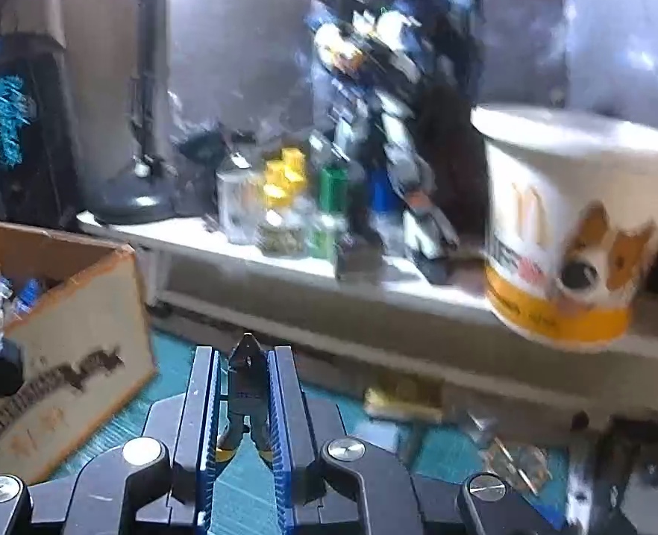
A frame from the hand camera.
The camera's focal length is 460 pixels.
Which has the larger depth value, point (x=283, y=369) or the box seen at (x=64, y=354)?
The box seen at (x=64, y=354) lies farther out.
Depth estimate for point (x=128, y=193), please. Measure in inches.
20.8 in or so.
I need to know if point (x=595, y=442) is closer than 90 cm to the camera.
Yes
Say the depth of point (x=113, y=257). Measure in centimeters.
I'd estimate 39.2 cm.
